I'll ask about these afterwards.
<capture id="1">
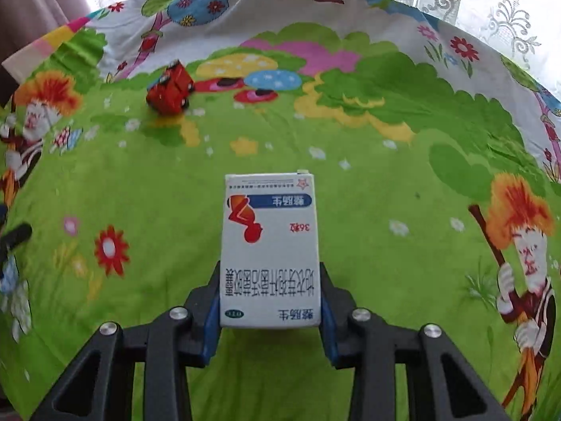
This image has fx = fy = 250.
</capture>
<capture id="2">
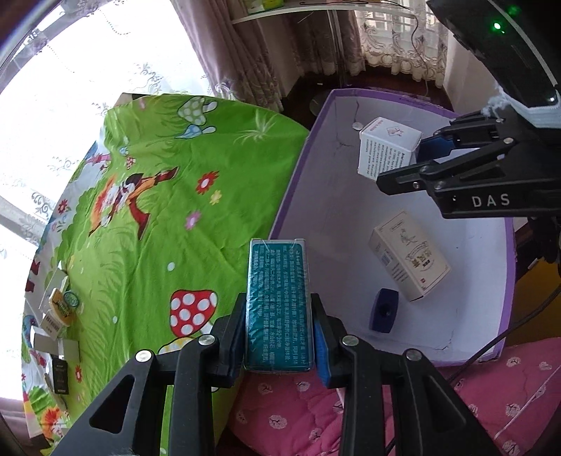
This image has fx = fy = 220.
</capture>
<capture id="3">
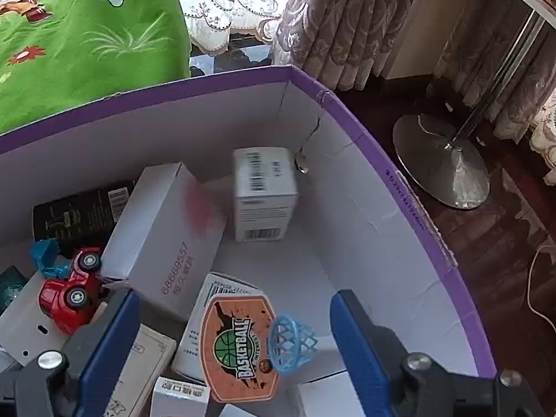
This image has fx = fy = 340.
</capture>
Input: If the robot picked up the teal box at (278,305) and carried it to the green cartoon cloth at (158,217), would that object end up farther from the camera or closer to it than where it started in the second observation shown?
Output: Farther.
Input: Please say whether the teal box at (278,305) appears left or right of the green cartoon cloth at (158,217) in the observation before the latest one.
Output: Right.
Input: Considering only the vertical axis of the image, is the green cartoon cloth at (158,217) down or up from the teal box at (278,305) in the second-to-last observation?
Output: Up.
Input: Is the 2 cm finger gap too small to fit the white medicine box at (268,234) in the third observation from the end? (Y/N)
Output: Y.
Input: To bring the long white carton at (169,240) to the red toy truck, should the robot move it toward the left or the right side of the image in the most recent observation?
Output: Left.
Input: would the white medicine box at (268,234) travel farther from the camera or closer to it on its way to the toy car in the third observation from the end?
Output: Farther.
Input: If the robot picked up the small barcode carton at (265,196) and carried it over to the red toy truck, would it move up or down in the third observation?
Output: Down.
